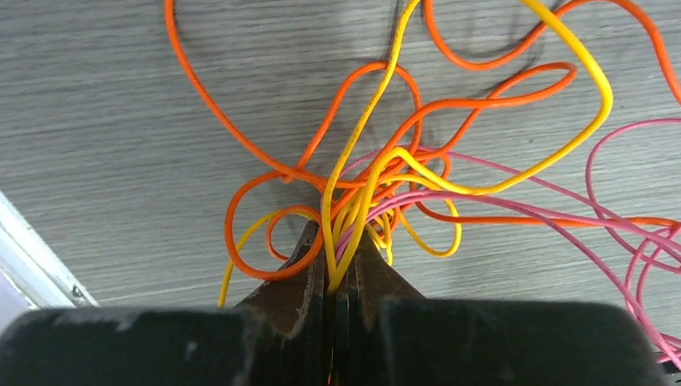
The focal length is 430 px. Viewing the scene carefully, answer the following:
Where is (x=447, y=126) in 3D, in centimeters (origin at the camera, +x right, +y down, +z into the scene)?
(3.3, -2.1, 13.1)

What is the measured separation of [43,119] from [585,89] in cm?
15.4

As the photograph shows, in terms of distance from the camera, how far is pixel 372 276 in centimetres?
9.4

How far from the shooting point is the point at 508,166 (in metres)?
0.146

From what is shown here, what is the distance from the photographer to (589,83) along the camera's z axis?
0.124 meters

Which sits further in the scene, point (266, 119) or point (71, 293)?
point (71, 293)

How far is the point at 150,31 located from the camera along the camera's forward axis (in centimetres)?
10.2

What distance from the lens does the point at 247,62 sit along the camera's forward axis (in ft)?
0.361

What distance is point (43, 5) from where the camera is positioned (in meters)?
0.095

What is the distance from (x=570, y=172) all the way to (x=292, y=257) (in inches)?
4.15

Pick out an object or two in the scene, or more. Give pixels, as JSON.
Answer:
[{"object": "cables", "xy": [364, 182]}]

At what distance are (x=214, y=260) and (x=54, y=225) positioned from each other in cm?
5.5

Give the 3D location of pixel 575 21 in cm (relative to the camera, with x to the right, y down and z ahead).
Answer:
(6.2, -4.5, 11.0)

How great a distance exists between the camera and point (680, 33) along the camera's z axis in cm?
11.5

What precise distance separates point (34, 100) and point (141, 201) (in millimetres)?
43

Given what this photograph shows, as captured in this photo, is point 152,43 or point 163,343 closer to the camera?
point 163,343

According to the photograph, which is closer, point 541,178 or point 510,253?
point 541,178

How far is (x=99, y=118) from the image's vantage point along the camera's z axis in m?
0.117
